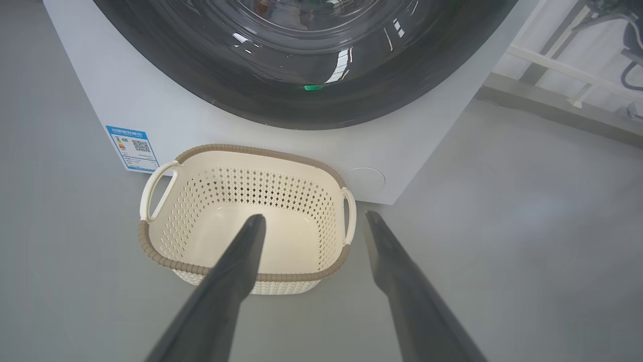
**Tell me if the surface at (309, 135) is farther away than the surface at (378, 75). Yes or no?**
yes

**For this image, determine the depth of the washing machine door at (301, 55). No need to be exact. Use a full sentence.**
The z-distance from the camera to the washing machine door at (301, 55) is 32 cm.

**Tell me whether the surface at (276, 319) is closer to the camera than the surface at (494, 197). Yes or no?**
yes

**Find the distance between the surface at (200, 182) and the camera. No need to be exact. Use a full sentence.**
The surface at (200, 182) lies at roughly 43 cm from the camera.

